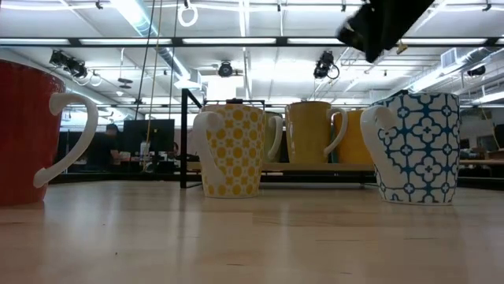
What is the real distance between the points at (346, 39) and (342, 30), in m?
0.02
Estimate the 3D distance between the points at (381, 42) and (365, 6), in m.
0.06
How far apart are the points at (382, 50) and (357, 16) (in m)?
0.06
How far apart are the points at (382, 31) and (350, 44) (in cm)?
7.4
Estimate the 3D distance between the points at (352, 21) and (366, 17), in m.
0.02
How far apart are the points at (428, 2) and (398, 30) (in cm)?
4.3
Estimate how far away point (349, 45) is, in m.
0.39
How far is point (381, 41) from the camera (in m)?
0.31
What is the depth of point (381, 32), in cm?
31.8
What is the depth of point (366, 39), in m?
0.32
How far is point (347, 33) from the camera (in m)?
0.39
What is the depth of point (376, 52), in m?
0.30
